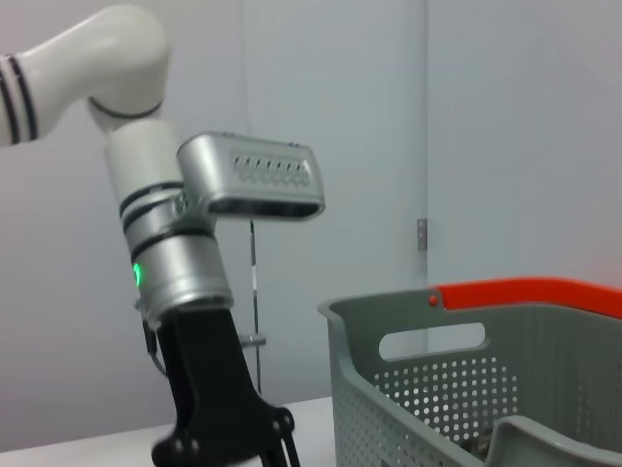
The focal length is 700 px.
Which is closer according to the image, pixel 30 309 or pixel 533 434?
pixel 533 434

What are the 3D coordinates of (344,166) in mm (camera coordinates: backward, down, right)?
(-949, -91, 46)

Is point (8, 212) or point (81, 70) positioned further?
point (8, 212)

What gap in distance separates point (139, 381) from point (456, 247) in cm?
45.3

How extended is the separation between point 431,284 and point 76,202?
478mm

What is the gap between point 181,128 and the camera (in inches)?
35.34

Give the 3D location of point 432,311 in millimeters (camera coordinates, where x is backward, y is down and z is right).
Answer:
(-653, 74, 114)

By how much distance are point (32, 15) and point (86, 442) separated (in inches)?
19.59

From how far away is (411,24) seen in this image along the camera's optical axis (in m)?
0.931

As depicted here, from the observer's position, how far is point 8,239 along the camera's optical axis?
34.11 inches

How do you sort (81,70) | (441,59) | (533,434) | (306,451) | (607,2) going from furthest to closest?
(441,59) > (306,451) > (607,2) > (81,70) > (533,434)

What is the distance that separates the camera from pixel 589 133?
66.6cm

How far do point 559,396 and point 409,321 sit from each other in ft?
0.550

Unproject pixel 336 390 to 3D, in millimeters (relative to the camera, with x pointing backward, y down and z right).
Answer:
(-564, 127, 21)

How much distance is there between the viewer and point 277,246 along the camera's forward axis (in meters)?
0.952

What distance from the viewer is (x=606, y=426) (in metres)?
0.624

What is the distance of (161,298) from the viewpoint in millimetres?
443

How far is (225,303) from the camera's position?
17.99 inches

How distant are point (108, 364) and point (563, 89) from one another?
64.2 cm

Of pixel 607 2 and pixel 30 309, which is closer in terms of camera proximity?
pixel 607 2

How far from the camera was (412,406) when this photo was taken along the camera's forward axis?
2.148ft

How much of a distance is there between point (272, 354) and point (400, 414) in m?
0.553

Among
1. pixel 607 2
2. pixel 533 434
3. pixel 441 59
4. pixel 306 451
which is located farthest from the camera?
pixel 441 59
